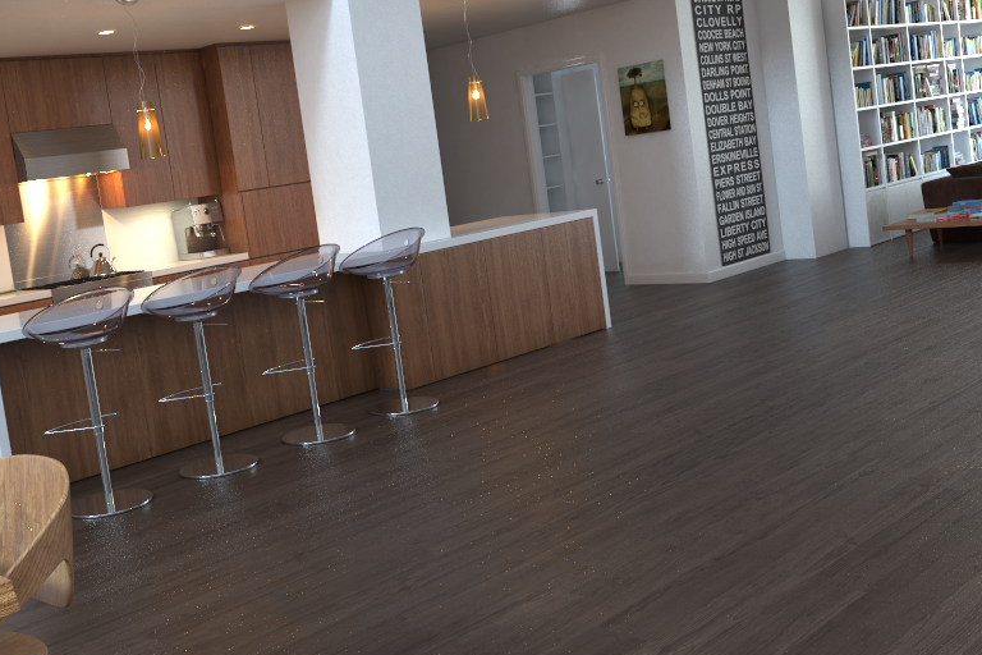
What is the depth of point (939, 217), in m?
9.492
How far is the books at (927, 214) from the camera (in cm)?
991.6
